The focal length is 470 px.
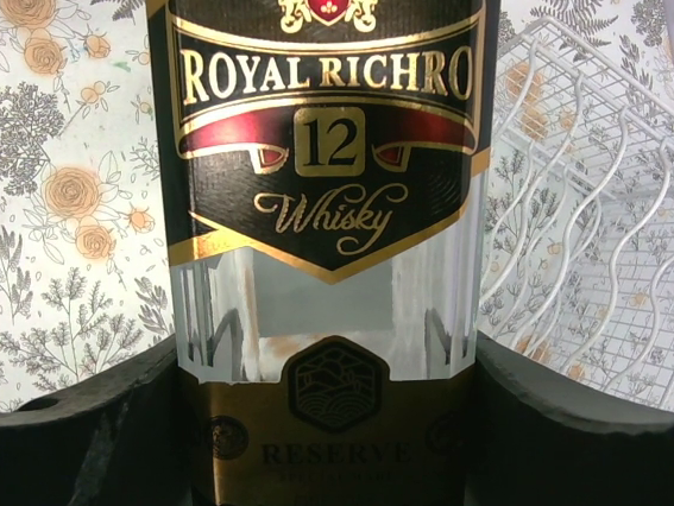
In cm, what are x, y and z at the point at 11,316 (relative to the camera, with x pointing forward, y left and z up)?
(35.1, 25.1, -4.9)

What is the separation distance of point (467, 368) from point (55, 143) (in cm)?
37.5

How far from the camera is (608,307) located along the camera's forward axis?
474 millimetres

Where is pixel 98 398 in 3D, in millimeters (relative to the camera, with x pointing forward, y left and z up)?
(78, 41, -25)

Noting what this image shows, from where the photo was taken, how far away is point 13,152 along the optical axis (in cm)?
35.1

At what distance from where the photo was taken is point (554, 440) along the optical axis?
0.064m

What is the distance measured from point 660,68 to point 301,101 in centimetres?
55.6

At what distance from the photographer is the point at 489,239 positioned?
0.443m

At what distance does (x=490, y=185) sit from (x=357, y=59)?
391 millimetres

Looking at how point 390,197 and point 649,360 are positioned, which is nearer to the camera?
point 390,197

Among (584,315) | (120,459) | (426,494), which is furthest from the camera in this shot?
(584,315)

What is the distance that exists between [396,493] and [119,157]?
0.354 m

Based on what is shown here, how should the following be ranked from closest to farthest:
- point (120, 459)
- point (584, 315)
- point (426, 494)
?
point (120, 459) → point (426, 494) → point (584, 315)

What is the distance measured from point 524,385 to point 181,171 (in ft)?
0.240

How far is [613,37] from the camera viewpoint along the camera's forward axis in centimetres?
47.2

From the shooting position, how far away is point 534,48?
452mm

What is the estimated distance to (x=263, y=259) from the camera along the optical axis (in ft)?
0.279

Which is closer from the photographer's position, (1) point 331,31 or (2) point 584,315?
(1) point 331,31

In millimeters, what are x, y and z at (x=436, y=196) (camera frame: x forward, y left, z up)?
(84, -18, 10)

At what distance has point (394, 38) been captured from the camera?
7.8 cm

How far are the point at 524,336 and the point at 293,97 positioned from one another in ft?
1.417

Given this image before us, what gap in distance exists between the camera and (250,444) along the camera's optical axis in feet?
0.298

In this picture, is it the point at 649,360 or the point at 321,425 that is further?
the point at 649,360
